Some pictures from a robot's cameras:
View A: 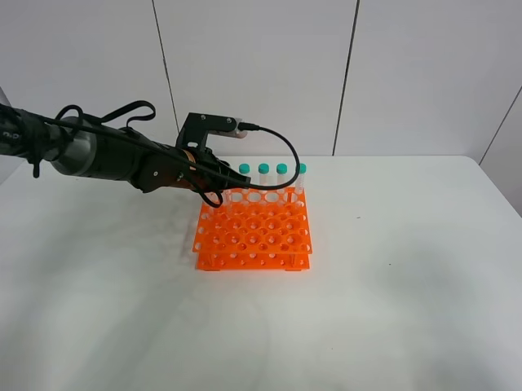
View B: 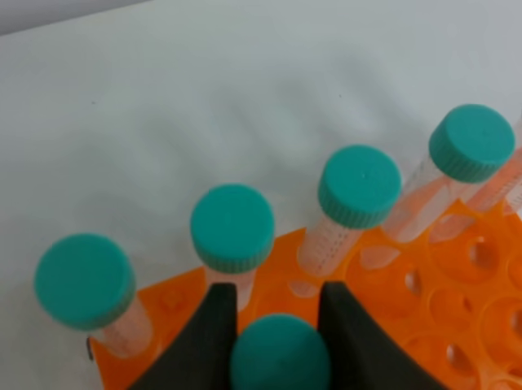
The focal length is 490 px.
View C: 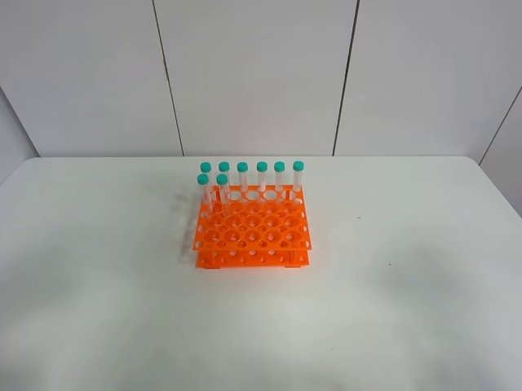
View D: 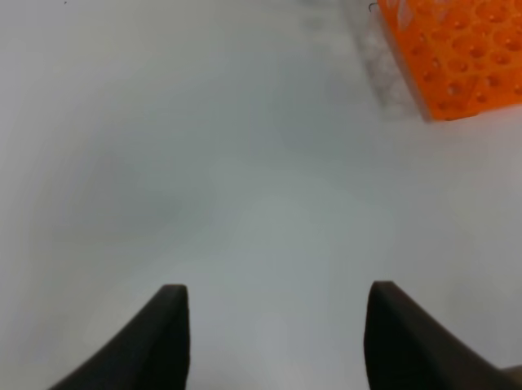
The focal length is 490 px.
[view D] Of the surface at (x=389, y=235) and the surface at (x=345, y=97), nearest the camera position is the surface at (x=389, y=235).
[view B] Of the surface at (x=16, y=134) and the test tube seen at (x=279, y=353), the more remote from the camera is the surface at (x=16, y=134).
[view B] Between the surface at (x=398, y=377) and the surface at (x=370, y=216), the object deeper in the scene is the surface at (x=370, y=216).
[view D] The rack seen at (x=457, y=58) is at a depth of 39.5cm.
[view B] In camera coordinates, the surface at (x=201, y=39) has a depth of 31.6cm.
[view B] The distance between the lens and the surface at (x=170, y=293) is 17.6cm.
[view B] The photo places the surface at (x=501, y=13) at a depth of 36.8cm.
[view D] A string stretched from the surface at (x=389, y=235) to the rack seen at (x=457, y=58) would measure 15.4cm.
